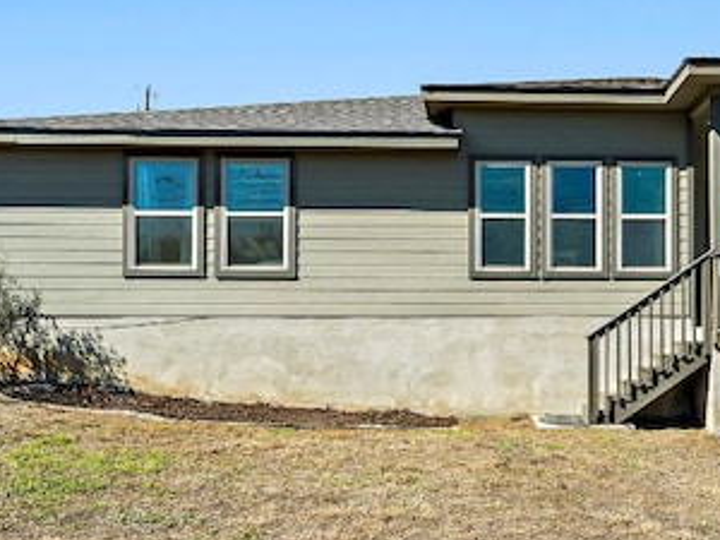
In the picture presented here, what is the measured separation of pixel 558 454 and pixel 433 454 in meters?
1.23

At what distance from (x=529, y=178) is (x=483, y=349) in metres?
2.36

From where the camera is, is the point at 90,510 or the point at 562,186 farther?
the point at 562,186

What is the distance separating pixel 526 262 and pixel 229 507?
20.7 ft

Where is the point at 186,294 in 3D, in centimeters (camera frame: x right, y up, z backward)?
(-228, -34, -1234)

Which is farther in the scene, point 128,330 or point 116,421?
point 128,330

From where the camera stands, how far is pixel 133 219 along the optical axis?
41.1 feet

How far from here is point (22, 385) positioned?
38.5ft

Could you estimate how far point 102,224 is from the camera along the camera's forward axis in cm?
1257

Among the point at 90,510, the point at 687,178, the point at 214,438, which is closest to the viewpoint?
the point at 90,510

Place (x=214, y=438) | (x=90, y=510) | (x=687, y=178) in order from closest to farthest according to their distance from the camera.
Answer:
(x=90, y=510) → (x=214, y=438) → (x=687, y=178)

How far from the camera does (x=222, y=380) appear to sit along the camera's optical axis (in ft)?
39.9

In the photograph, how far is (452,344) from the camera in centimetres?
1177

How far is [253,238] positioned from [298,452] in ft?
14.6

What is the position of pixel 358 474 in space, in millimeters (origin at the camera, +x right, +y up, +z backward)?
(0, -1763, -7632)

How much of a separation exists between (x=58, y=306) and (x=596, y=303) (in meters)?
7.19

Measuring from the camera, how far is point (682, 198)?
11496 millimetres

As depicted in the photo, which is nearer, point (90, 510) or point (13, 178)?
point (90, 510)

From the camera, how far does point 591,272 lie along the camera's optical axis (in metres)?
11.5

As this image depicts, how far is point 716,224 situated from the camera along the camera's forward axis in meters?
9.96

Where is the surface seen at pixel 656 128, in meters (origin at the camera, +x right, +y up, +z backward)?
(3.98, 1.91, -11.60)

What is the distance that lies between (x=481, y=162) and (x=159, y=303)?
15.5ft

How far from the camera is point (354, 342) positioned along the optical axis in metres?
12.0
